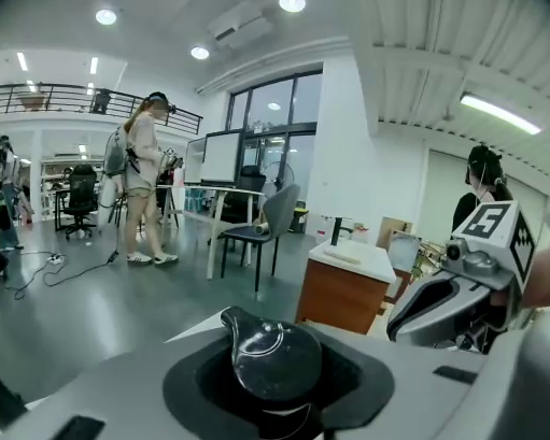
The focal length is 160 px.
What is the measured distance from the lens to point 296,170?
420.9 cm

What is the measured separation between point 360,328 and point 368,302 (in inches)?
6.43

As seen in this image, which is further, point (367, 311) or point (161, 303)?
point (161, 303)

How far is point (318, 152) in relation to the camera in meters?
3.670

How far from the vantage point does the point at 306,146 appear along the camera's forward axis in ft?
13.322

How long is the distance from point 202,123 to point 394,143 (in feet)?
19.875

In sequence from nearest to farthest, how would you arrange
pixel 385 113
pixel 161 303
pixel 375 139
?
pixel 161 303, pixel 385 113, pixel 375 139

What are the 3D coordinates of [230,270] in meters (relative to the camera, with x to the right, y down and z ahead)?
(-0.419, 0.472, 1.456)

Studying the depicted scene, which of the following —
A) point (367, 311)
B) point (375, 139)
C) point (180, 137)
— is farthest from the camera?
point (180, 137)

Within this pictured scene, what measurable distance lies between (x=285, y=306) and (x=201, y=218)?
124.5 cm

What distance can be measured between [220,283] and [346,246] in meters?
0.984

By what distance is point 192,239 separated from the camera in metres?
2.249

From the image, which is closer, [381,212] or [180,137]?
[381,212]

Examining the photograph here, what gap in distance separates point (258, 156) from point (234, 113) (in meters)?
2.068

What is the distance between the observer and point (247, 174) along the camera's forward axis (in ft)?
7.743

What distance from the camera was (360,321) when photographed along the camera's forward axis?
648 mm

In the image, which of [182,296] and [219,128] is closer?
[182,296]

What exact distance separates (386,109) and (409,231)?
2.396 m

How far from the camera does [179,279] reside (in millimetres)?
1166

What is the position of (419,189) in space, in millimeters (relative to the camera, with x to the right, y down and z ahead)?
(2899, -705, 2685)

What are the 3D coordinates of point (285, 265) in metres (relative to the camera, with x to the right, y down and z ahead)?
(0.122, 0.508, 1.779)

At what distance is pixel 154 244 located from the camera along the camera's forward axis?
51.65 inches

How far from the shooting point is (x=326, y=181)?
11.920 ft
